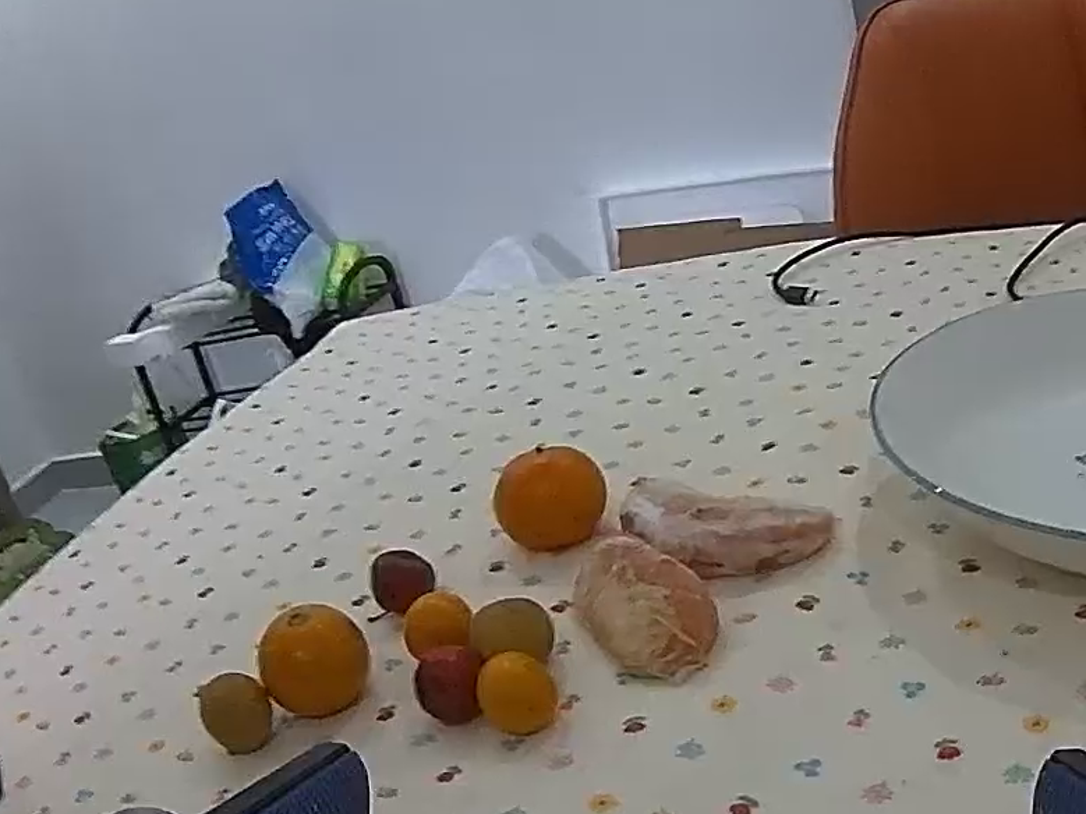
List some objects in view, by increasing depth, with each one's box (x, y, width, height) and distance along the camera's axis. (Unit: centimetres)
orange fruit: [477, 652, 81, 85], 30.1 cm
dark red fruit: [414, 647, 68, 79], 31.1 cm
peeled citrus fruit: [197, 673, 78, 82], 31.5 cm
orange fruit: [258, 605, 113, 113], 32.1 cm
peeled citrus fruit: [573, 534, 148, 146], 32.3 cm
orange fruit: [403, 591, 70, 67], 34.1 cm
peeled citrus fruit: [620, 478, 218, 100], 35.6 cm
dark red fruit: [369, 549, 67, 67], 37.4 cm
orange fruit: [494, 446, 114, 106], 39.2 cm
blue plastic bag: [226, 180, 86, 115], 190.9 cm

